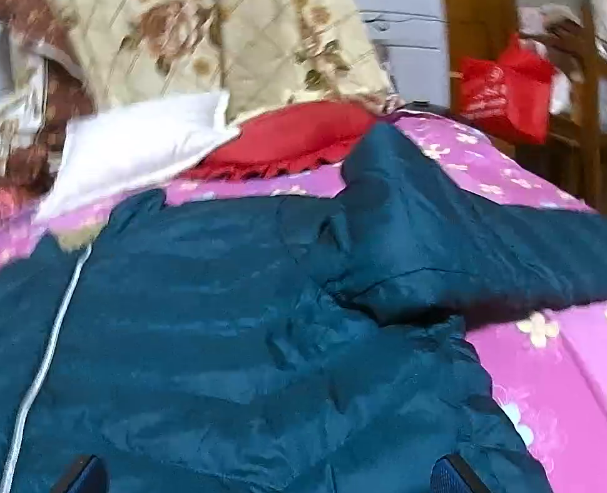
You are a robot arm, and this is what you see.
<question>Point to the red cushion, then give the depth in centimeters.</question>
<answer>[298, 142], 66.4 cm</answer>
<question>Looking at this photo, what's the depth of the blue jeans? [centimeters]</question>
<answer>Can't see any blue jeans</answer>
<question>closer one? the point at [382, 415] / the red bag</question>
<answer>point at [382, 415]</answer>
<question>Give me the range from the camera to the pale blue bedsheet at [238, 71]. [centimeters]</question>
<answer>Not in this picture</answer>
